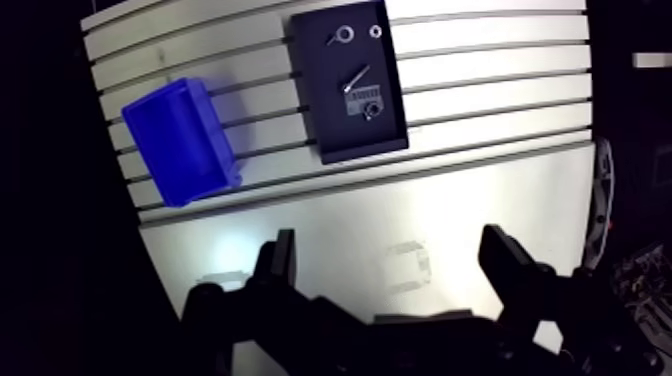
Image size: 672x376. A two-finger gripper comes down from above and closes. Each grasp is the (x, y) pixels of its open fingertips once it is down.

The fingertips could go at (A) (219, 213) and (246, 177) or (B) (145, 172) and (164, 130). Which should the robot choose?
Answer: B

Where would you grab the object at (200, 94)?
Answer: [[198, 139], [231, 126]]

